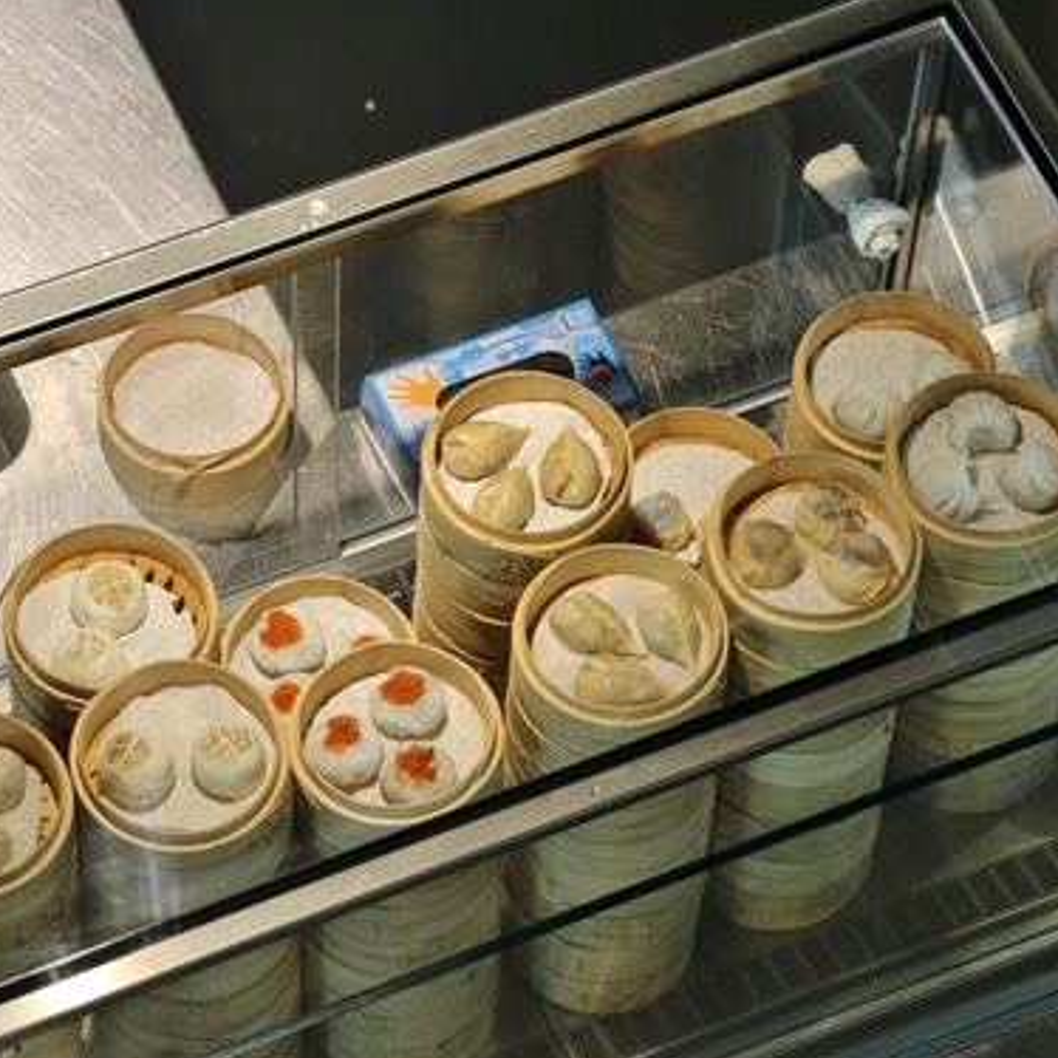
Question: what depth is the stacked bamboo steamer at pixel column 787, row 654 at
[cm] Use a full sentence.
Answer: Relative to the camera, the stacked bamboo steamer at pixel column 787, row 654 sits at a depth of 260.7cm.

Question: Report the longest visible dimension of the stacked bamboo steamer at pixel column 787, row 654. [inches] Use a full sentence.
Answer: Tip to tip, the stacked bamboo steamer at pixel column 787, row 654 measures about 13.6in.

